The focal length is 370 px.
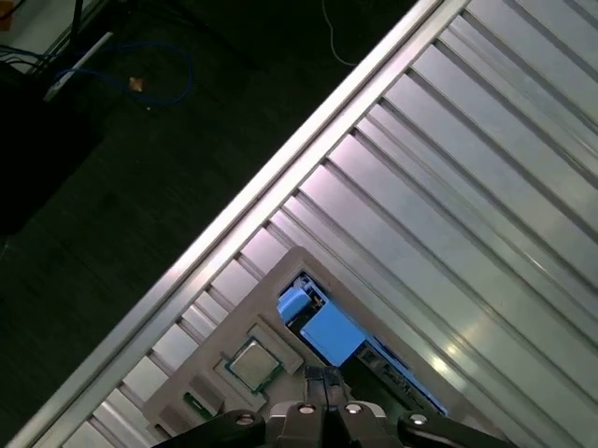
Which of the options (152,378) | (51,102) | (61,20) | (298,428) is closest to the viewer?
(298,428)

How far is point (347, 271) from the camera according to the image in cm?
34.1

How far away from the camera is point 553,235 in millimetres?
343

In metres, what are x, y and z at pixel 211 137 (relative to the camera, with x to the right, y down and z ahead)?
(-0.277, -0.286, 1.167)

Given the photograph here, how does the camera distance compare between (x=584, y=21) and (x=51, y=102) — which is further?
(x=51, y=102)

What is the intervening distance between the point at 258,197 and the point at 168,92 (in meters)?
1.00

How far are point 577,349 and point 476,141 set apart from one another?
0.705 ft

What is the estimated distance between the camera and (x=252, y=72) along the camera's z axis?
118.3 centimetres

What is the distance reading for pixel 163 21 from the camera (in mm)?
1190

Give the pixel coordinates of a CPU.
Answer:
[250,365]

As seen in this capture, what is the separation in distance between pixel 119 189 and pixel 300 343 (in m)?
1.03

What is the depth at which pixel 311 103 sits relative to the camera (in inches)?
46.28

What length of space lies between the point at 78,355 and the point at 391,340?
1143mm

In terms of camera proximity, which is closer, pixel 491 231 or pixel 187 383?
pixel 187 383

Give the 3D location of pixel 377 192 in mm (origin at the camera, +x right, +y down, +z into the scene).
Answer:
(73, -33, 345)

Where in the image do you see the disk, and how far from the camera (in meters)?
[327, 334], 0.181 meters

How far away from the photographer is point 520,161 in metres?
0.35

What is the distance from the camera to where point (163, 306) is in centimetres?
33.9

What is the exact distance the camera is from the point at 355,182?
345 millimetres
